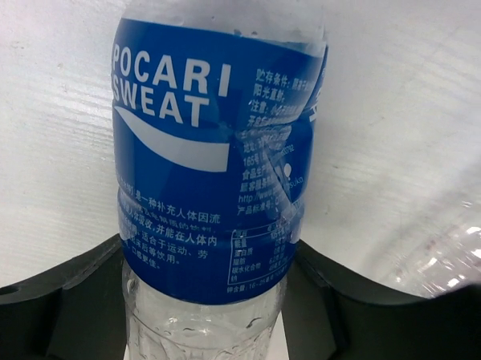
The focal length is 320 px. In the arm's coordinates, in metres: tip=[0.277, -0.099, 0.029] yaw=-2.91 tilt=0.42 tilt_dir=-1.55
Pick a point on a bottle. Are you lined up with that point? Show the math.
Bottle: at (218, 78)
Where the gripper would land: (209, 232)
Offset right in the image ≈ 0.001 m
Offset up in the image ≈ 0.075 m
Image right, in the arm's axes = (cos(yaw), sin(yaw)) = (cos(-2.91), sin(-2.91)) = (-0.973, -0.230)
Image up, in the arm's axes = (-sin(yaw), cos(yaw)) = (0.230, -0.973)
Move = offset right × image right + offset up × image up = 0.001 × (-0.973, -0.230) + 0.075 × (0.230, -0.973) = (0.016, -0.073) m
Target = tip + move = (0.277, -0.099) + (0.016, -0.073) = (0.293, -0.172) m
Distance to move = √(0.016² + (-0.073)²) = 0.075 m
Lined up (within 0.02 m)? 0.075 ≥ 0.02, so no
